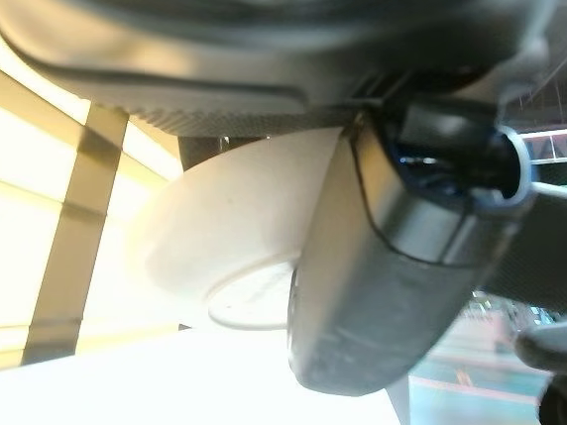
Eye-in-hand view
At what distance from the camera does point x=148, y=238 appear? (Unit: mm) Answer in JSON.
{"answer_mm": 104}
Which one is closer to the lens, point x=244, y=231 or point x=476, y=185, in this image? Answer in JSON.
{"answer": "point x=476, y=185"}
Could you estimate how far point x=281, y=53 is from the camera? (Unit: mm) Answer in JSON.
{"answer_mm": 57}
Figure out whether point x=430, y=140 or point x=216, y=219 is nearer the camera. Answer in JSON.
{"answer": "point x=430, y=140"}
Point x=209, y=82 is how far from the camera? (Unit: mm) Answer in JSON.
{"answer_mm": 65}
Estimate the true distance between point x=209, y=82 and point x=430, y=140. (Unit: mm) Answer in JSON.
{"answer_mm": 48}
